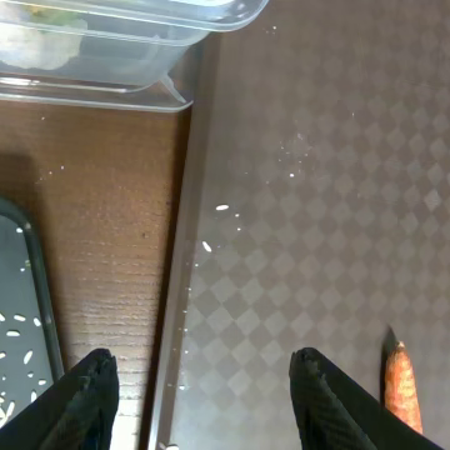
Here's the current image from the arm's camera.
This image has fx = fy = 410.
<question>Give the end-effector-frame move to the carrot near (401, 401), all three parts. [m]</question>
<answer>Right 0.124 meters / down 0.132 meters / forward 0.103 meters</answer>
